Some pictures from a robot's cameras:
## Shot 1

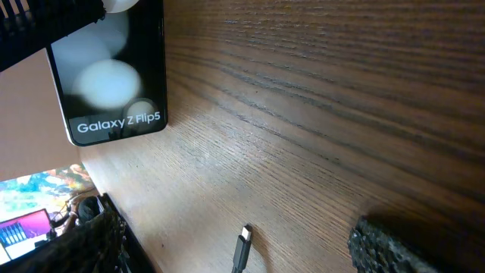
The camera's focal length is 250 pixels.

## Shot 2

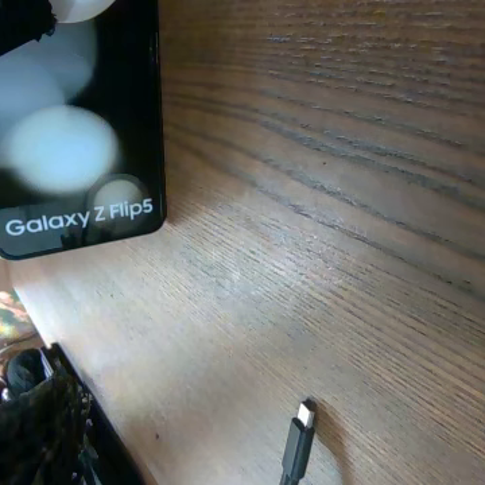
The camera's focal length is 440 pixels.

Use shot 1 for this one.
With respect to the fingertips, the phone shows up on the left side of the frame.
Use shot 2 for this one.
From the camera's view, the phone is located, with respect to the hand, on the left.
